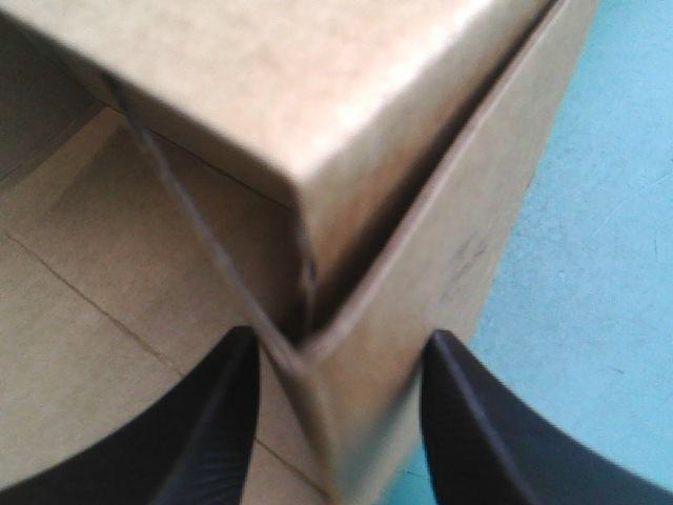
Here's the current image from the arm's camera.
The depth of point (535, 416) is 0.08m.
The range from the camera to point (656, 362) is 0.23m.
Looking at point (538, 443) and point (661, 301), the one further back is point (661, 301).
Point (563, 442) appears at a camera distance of 0.08m.
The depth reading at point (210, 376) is 0.09m.
